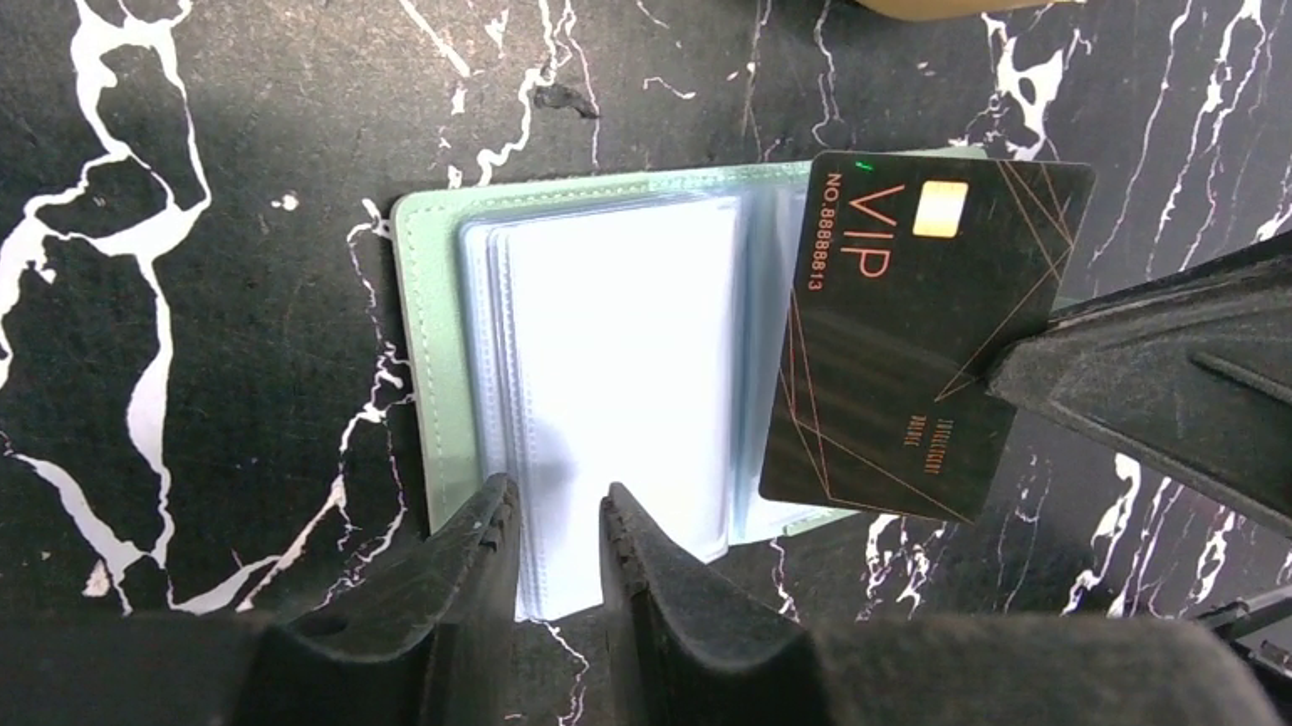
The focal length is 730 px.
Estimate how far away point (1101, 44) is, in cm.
20.9
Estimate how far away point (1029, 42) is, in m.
0.197
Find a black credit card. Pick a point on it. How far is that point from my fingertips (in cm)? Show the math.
Where the fingertips would meet: at (555, 496), depth ~ 14.9 cm
Black credit card: at (938, 233), depth ~ 14.8 cm
Forward = object depth - fingertip depth = 14.8 - 14.9 = -0.1 cm
Right of the fingertips ~ 7.9 cm
Down from the fingertips ~ -5.4 cm
Straight-line distance = sqrt(forward**2 + right**2 + down**2) = sqrt((-0.1)**2 + 7.9**2 + (-5.4)**2) = 9.6 cm
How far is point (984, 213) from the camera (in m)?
0.145
